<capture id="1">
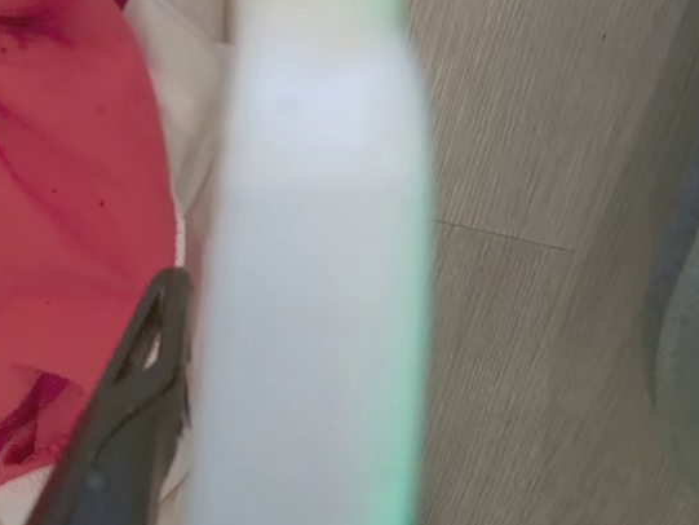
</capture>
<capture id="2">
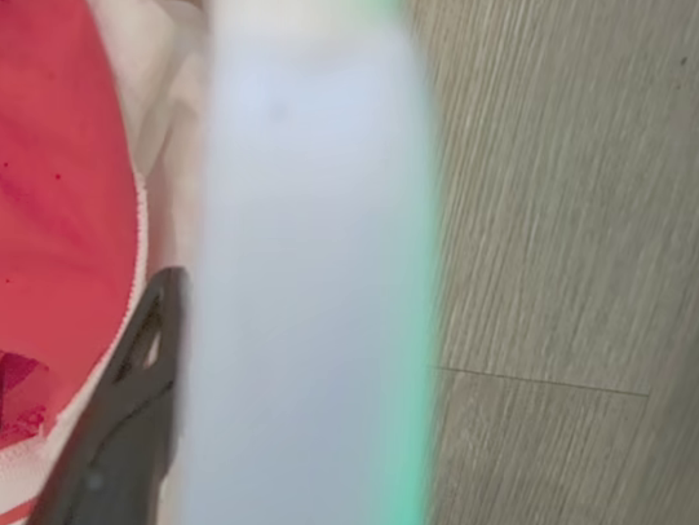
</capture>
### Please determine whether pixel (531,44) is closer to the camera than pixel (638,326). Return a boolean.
True

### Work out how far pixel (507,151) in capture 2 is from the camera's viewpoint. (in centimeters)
29.0 cm

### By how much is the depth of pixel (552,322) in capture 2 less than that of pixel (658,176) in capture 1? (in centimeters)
6.9 cm

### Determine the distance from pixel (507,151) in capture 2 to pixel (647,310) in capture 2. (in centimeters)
10.2 cm

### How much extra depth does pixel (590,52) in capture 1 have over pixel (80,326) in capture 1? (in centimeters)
21.4 cm

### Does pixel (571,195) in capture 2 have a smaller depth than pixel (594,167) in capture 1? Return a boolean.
True

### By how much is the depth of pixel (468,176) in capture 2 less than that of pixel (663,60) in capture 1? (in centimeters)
8.0 cm

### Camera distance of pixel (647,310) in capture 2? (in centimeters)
32.7 cm

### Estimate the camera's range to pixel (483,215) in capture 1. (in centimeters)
40.4 cm

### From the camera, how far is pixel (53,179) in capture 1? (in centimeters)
14.6 cm

